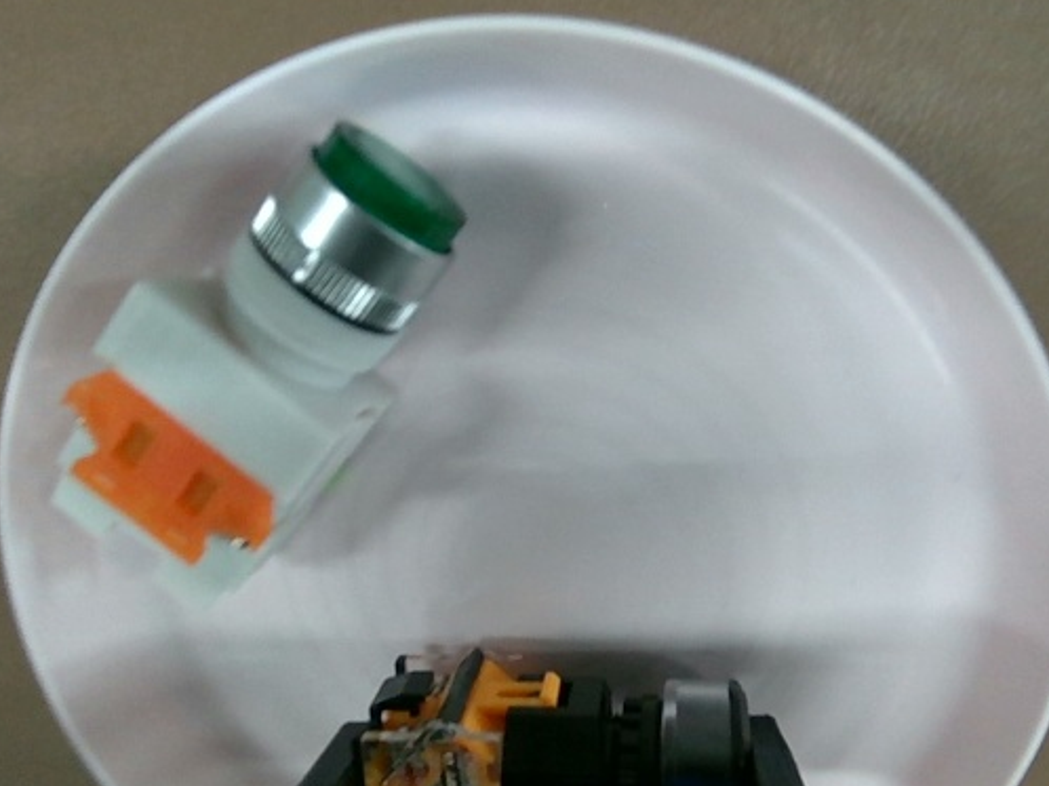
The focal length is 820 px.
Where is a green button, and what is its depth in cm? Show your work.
Position in the image: (384, 184)
Edge pixels: (322, 141), (457, 231)
Span in pixels = √((457 - 322)² + (231 - 141)²) = 162 px
True span ≈ 2.2 cm
Depth = focal length · true span / span in pixels = 820 · 2.2 / 162 = 11.1 cm
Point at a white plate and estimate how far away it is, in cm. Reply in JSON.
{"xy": [729, 422], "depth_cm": 14.1}
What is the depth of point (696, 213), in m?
0.129
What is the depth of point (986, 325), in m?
0.124
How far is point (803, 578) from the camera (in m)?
0.148
